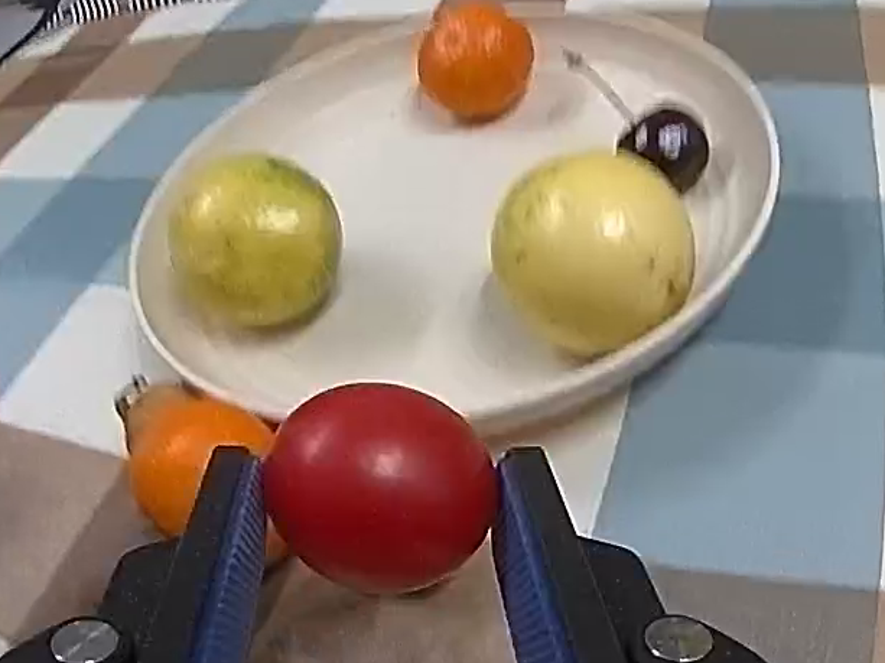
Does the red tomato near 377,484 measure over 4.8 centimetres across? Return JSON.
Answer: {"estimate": false}
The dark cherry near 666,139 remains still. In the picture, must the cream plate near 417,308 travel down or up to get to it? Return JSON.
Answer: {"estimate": "up"}
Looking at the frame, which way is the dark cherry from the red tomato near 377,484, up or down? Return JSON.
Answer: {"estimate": "up"}
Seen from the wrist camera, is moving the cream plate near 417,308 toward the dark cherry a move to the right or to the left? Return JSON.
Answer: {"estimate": "right"}
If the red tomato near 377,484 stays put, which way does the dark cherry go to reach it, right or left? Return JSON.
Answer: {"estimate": "left"}
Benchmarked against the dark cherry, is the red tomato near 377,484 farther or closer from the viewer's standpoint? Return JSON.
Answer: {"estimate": "closer"}
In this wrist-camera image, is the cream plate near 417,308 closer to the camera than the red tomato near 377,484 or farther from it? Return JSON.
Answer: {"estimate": "farther"}
